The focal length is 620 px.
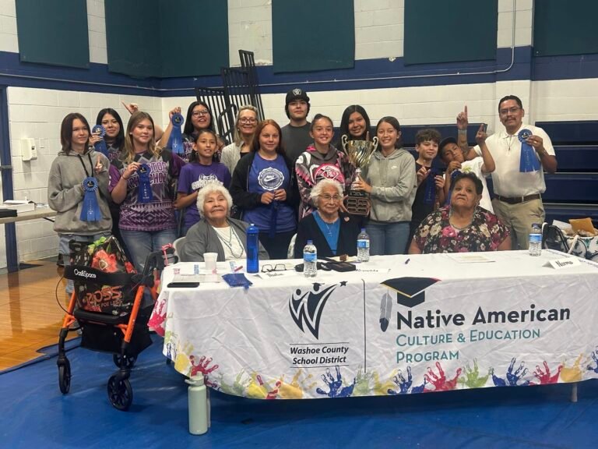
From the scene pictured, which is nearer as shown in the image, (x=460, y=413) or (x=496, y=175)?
(x=460, y=413)

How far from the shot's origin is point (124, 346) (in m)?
2.99

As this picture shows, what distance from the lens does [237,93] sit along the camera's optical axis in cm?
734

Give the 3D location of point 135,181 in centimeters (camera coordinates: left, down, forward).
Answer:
(103, -27, 392)

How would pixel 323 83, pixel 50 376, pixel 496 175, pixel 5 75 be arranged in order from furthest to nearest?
pixel 323 83
pixel 5 75
pixel 496 175
pixel 50 376

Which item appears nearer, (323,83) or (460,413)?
(460,413)

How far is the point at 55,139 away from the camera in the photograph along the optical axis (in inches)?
262

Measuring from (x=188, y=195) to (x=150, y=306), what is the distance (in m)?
0.97

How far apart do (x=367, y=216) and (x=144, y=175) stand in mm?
1417

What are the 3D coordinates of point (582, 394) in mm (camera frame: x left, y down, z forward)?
(-1428, 852, 3133)

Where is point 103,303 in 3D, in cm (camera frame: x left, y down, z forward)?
(97, 39, 311)

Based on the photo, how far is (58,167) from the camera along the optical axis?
13.4 feet

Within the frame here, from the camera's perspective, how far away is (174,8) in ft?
26.1

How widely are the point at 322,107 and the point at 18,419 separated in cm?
523

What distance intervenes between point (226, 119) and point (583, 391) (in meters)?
4.85

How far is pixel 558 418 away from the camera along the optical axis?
2.86m

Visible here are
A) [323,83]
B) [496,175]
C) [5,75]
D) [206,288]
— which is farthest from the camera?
[323,83]

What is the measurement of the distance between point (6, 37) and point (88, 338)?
413cm

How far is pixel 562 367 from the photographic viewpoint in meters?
2.96

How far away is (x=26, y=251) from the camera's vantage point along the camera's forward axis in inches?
257

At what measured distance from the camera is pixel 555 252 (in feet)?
11.2

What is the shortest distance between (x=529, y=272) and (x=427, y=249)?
748mm

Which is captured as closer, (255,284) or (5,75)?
(255,284)
